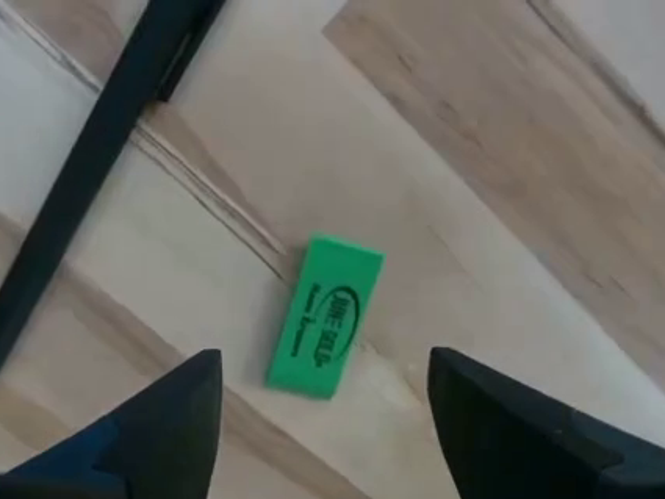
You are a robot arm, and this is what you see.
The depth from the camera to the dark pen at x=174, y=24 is 0.115 m.
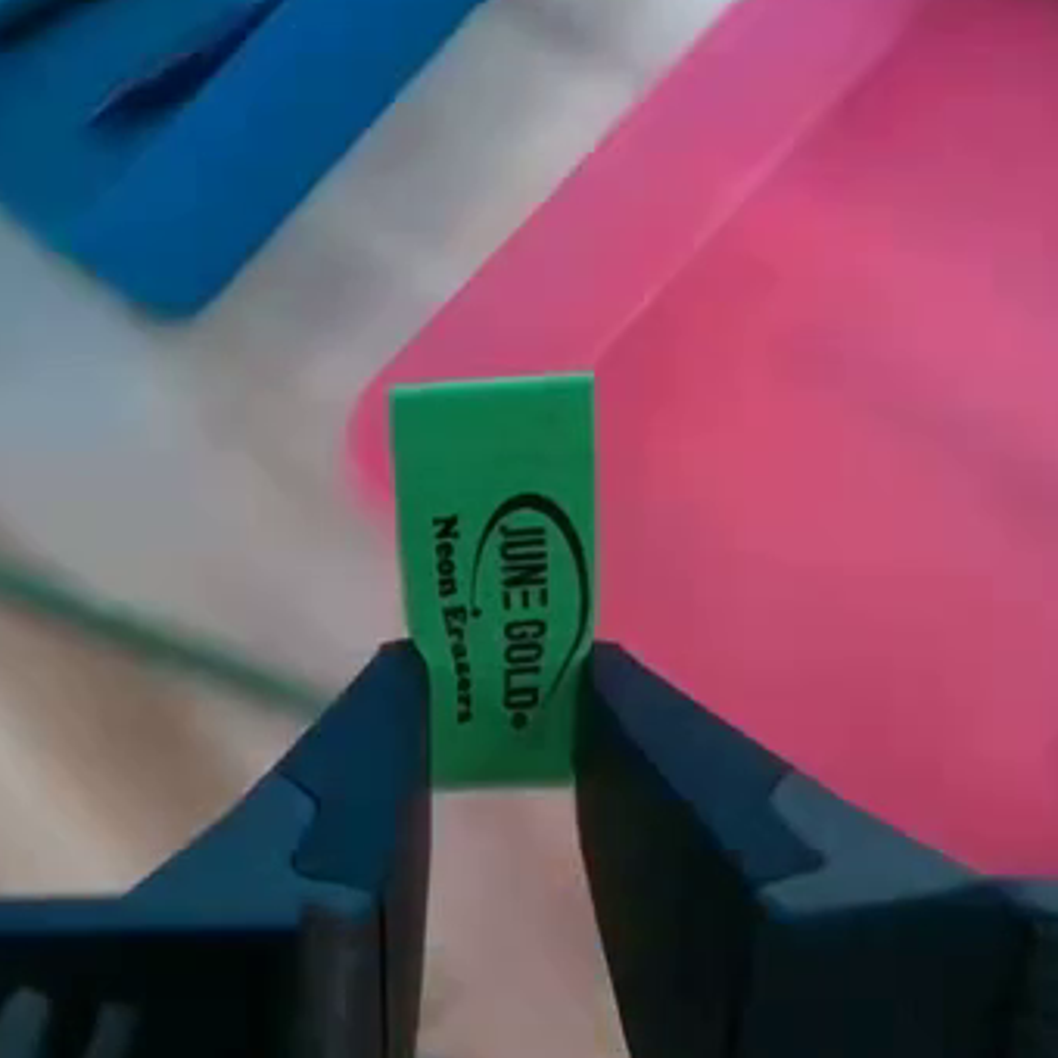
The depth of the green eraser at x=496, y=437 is 0.093 m.
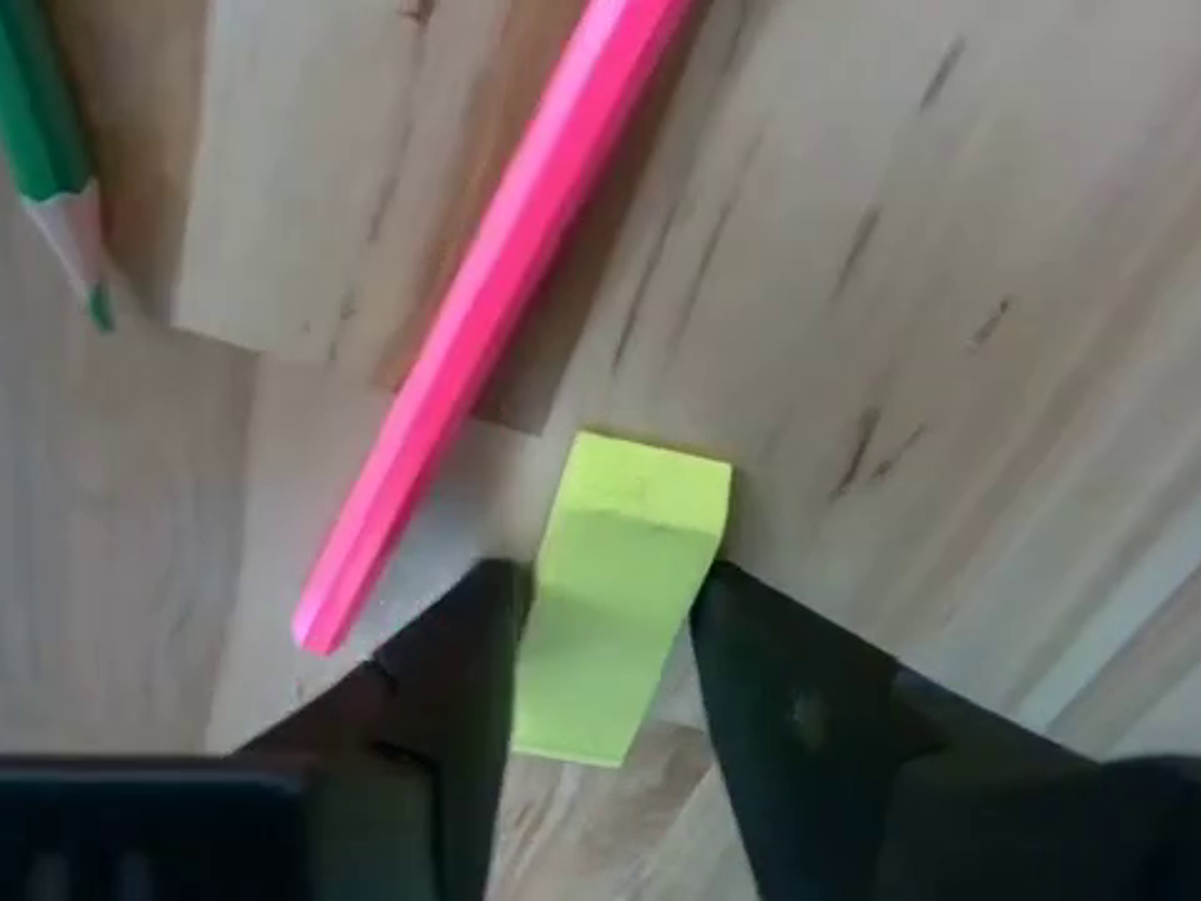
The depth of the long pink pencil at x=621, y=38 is 0.066 m.
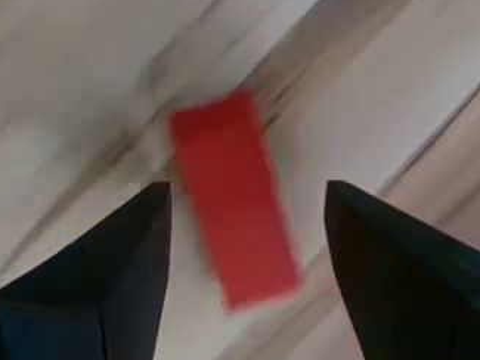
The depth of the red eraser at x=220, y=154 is 0.113 m.
